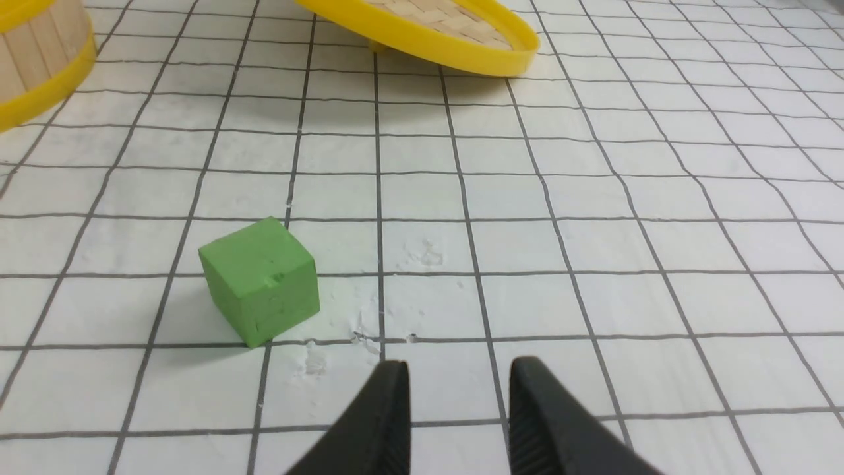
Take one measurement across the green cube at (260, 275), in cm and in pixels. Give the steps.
True size ≈ 4.6 cm
Endpoints: (239, 230), (286, 329)
Apparent size = sqrt((286 - 239)^2 + (329 - 230)^2) = 110 px
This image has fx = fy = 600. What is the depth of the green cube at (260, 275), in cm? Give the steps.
Distance from the camera = focal length * true size / apparent size = 600 * 4.6 / 110 = 25.1 cm
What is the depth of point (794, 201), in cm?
35.9
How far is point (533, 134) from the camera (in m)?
0.39
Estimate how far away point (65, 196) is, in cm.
30.9
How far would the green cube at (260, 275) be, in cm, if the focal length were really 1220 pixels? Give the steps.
Distance from the camera = focal length * true size / apparent size = 1220 * 4.6 / 110 = 51.0 cm
